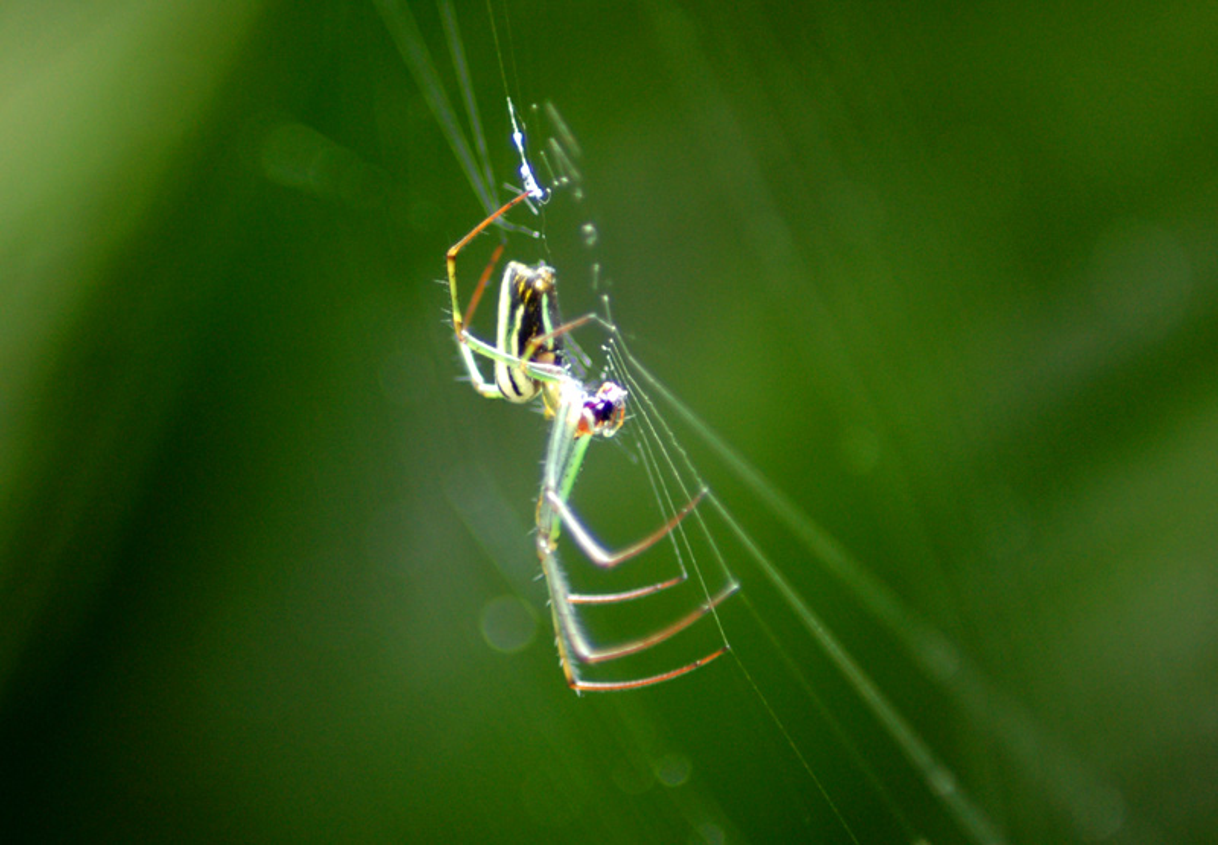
Prompt: What depth would a depth sensor at the camera report for the orchard orb weaver spider at (565, 454) (centimeters)? A rough figure will do. Write numbers in words.
Response: three centimetres

Prompt: Give me a length estimate for the orchard orb weaver spider at (565, 454). (Unit: centimeters) A rough figure will do. Write numbers in words.
Response: two centimetres

